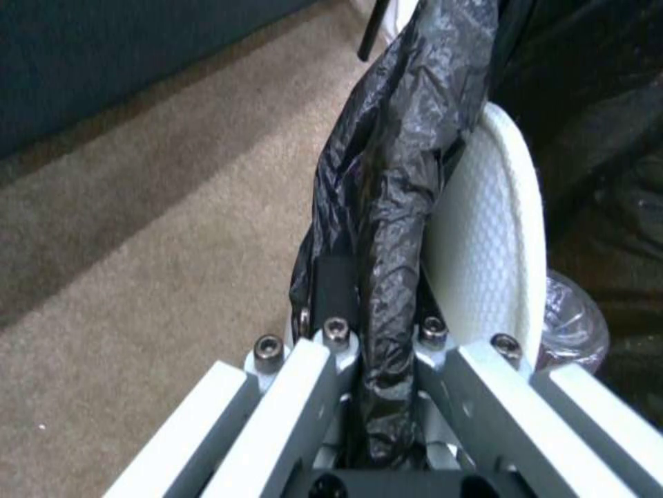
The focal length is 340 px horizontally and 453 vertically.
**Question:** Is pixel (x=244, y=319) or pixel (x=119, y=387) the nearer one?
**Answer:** pixel (x=119, y=387)

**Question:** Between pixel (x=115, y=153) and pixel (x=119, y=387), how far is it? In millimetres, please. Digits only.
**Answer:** 245

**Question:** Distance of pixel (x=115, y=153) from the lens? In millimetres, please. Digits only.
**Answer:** 470

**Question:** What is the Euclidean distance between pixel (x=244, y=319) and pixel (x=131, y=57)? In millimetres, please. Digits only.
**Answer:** 262

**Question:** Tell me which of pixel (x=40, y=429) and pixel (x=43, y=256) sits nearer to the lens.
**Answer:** pixel (x=40, y=429)

